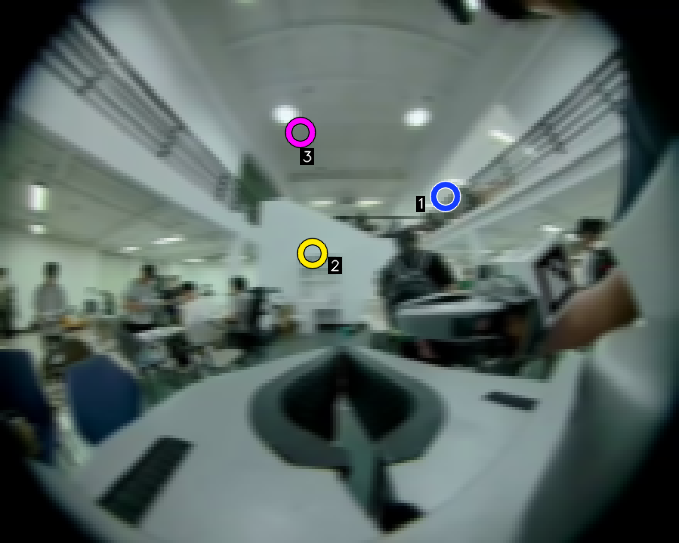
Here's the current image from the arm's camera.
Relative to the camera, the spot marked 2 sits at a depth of 4.45 metres.
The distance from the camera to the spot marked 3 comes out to 4.42 metres.
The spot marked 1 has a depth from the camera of 7.64 metres.
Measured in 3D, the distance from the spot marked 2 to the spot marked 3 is 4.26 metres.
